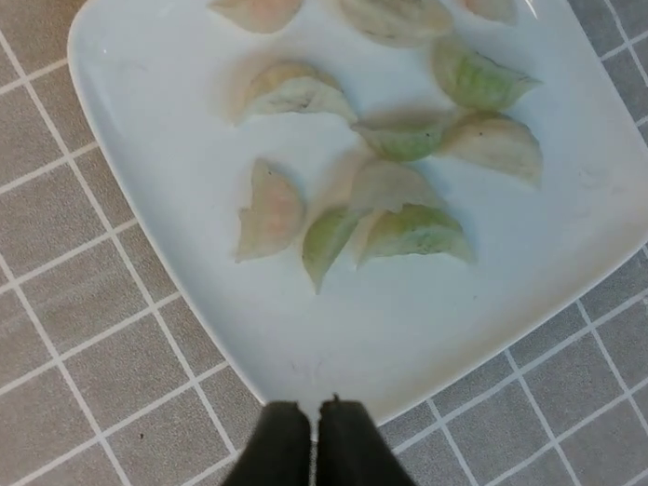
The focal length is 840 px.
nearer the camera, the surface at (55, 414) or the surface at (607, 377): surface at (55, 414)
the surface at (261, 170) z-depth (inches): 15.2
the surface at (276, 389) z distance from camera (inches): 14.6
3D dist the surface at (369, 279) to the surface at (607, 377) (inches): 5.3
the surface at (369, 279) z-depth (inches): 15.4
